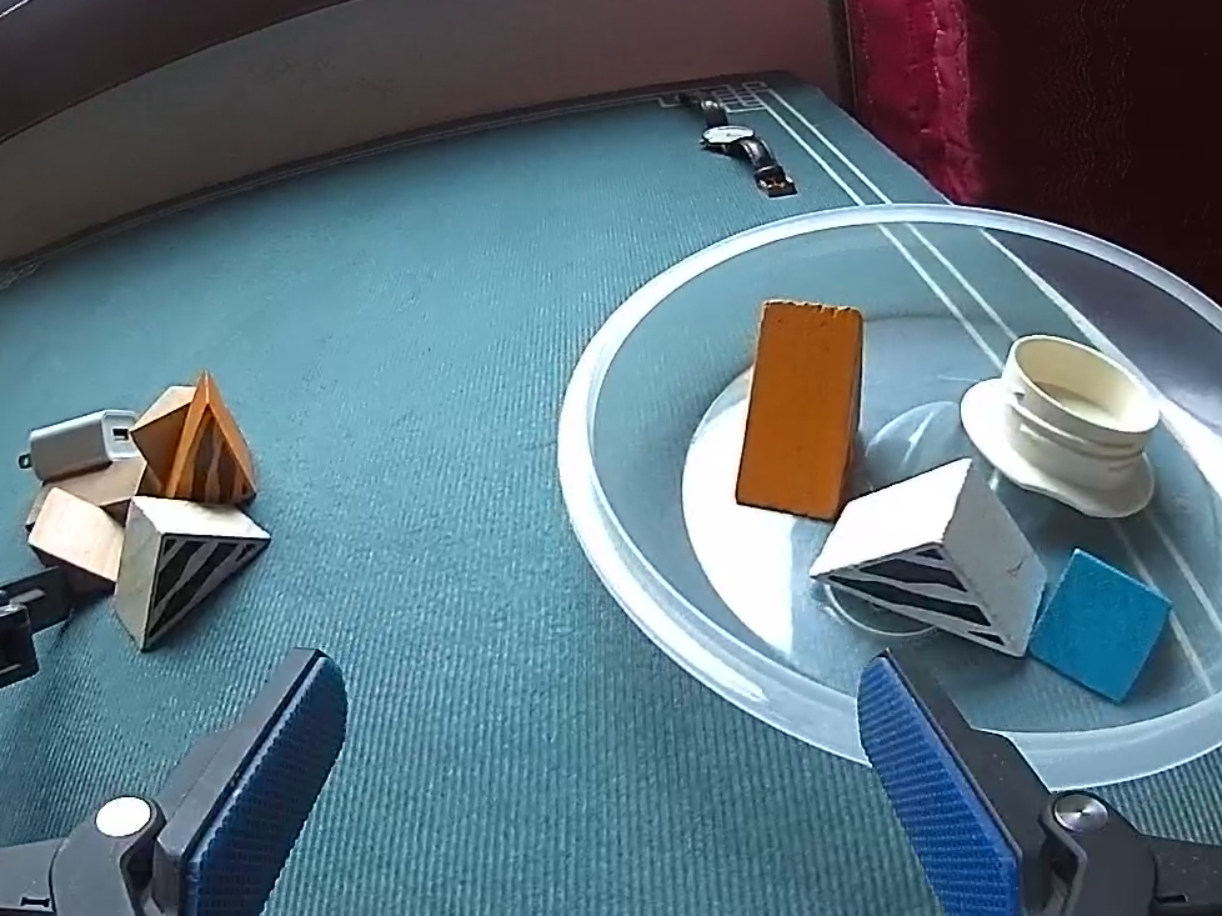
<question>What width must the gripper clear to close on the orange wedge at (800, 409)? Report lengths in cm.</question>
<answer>3.2 cm</answer>
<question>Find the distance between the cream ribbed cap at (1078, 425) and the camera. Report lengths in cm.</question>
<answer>17.6 cm</answer>
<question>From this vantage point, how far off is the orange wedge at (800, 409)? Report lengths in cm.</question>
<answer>21.1 cm</answer>
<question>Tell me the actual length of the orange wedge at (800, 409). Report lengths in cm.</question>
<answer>6.0 cm</answer>
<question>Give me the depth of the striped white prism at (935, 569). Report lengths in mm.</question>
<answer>161 mm</answer>
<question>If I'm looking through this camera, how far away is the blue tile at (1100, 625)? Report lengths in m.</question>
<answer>0.152 m</answer>
